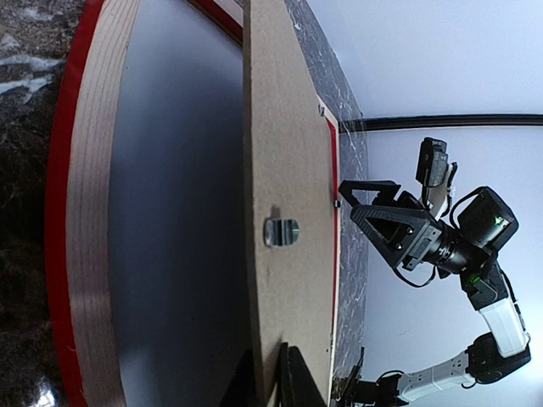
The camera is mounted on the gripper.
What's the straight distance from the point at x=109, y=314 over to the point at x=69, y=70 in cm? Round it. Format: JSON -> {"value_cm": 9}
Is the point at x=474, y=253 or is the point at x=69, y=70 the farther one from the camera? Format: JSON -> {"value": "point at x=474, y=253"}
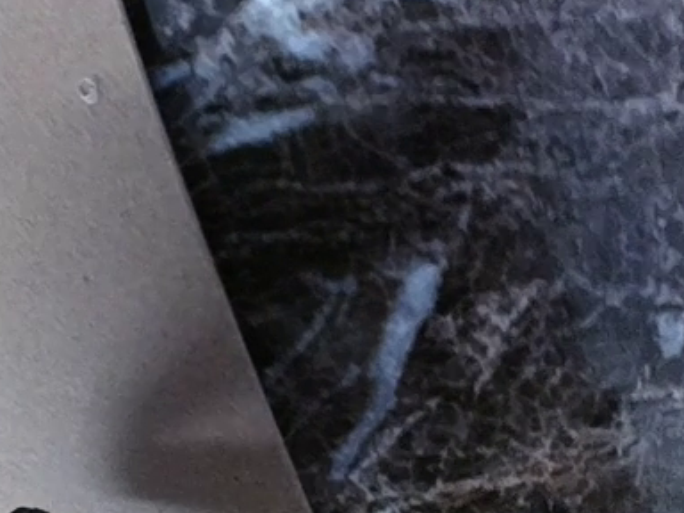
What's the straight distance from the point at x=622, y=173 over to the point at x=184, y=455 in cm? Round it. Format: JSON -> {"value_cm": 9}
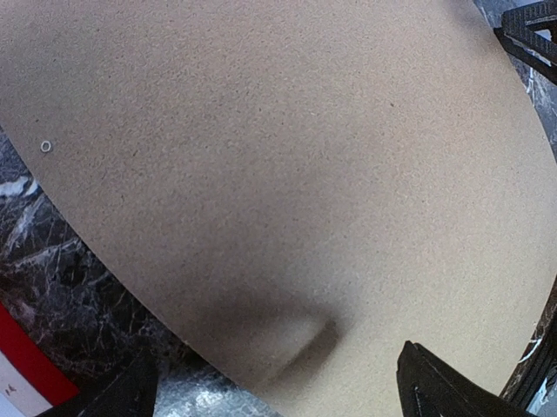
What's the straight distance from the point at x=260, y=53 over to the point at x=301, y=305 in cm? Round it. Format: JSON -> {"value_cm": 10}
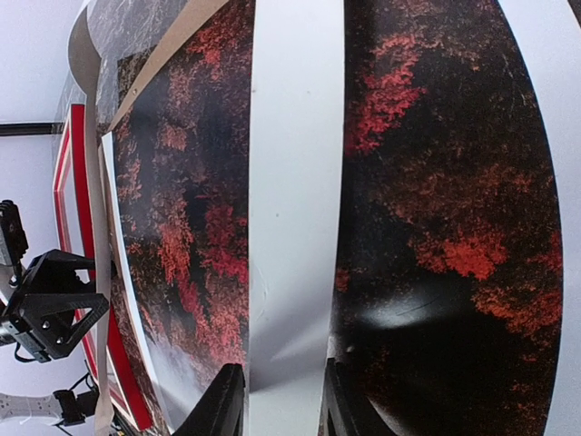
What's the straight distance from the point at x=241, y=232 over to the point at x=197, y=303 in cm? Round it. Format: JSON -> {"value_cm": 6}
